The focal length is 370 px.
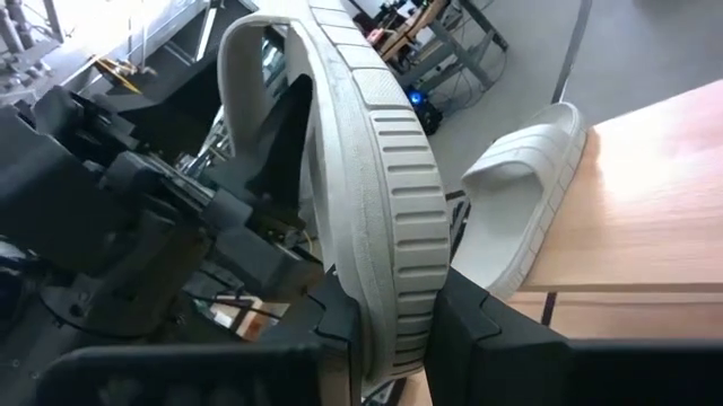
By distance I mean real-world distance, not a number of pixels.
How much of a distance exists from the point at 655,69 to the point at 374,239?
2382mm

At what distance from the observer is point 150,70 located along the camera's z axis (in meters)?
4.181

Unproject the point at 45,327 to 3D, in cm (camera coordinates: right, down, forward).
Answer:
(-14.7, 6.0, 17.1)

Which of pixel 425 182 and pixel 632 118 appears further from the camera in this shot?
pixel 632 118

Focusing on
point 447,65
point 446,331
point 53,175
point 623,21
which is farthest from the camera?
point 447,65

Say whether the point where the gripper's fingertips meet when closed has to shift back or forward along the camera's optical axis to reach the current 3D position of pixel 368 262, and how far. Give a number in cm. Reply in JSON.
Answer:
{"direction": "back", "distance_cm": 3.3}

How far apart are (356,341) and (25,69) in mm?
3772

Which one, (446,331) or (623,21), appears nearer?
(446,331)

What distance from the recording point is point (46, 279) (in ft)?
0.581

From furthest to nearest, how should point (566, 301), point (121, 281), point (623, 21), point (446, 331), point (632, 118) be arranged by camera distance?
1. point (623, 21)
2. point (566, 301)
3. point (632, 118)
4. point (121, 281)
5. point (446, 331)

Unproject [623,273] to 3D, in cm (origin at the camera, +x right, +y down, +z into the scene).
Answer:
(20.0, 5.6, 27.6)

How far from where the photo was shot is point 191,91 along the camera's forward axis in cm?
20.4

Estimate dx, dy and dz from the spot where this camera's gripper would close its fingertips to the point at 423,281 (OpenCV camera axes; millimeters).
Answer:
(3, -1, -32)

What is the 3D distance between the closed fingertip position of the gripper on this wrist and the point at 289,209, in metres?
0.074

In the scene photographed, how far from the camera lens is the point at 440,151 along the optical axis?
3.247 metres

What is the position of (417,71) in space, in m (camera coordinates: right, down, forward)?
(0.548, -1.211, 3.473)

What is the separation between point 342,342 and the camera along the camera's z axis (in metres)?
0.056

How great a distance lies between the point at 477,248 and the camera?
380 millimetres

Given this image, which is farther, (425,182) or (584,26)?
(584,26)

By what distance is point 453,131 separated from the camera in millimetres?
3299

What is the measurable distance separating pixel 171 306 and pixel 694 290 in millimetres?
323

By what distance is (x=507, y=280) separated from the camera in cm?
32.3

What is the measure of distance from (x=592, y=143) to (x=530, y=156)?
8.6cm

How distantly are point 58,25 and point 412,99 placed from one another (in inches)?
116.19

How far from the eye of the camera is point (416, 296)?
7.8 cm

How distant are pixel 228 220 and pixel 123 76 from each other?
456.5 cm

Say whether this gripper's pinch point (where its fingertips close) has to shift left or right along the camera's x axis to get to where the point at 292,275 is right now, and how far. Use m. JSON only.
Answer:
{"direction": "left", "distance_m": 0.037}
